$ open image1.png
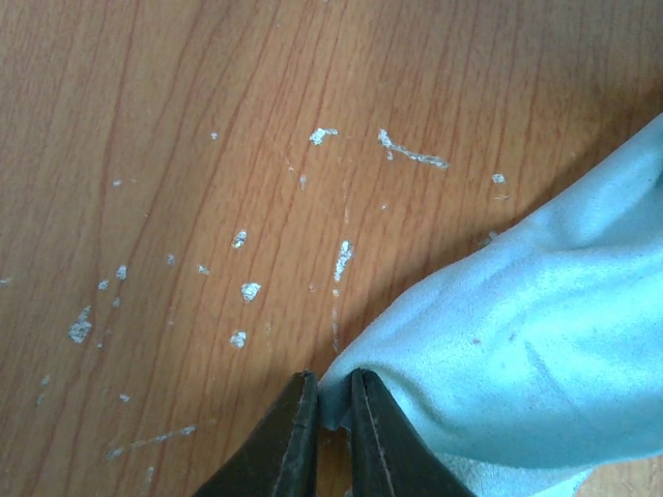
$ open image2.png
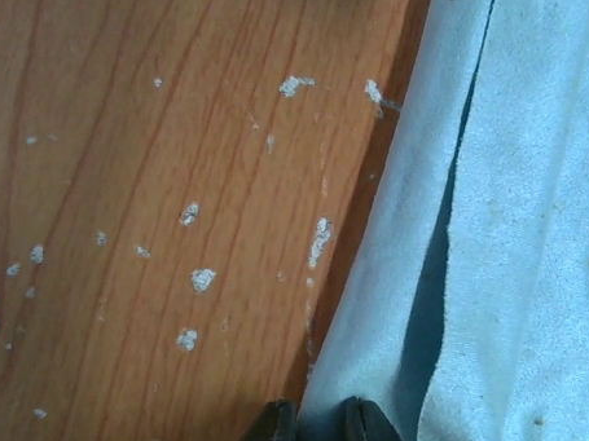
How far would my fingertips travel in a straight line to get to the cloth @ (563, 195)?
about 7.0 centimeters
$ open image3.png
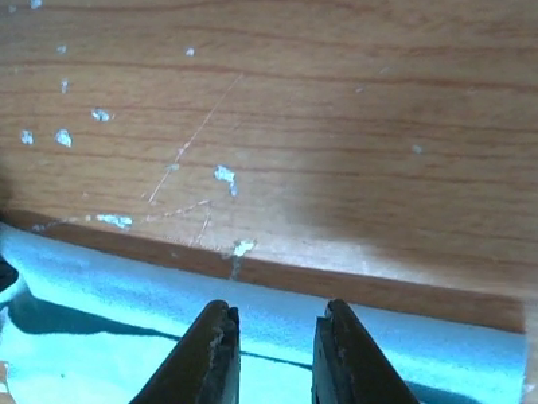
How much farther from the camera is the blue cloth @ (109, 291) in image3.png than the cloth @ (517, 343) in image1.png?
4.3 centimeters
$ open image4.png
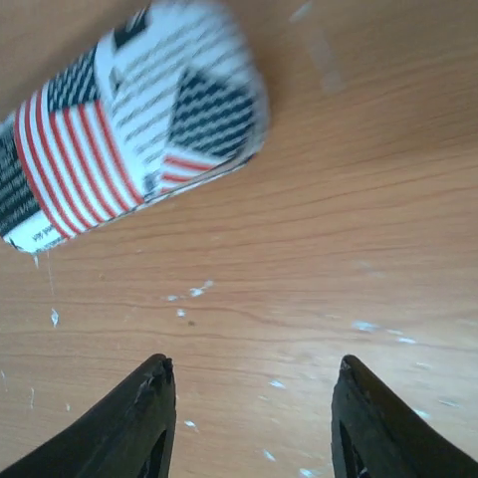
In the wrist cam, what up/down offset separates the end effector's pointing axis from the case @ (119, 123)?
up: 4.5 centimeters
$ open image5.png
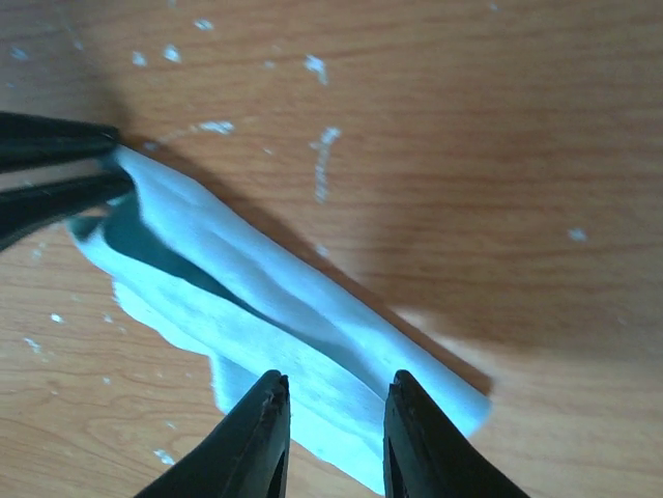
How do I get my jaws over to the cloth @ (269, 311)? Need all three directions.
left: 1.9 centimeters, then up: 0.4 centimeters, then forward: 2.4 centimeters
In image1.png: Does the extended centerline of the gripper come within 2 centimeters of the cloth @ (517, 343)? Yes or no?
no
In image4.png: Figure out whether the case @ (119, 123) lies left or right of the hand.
left
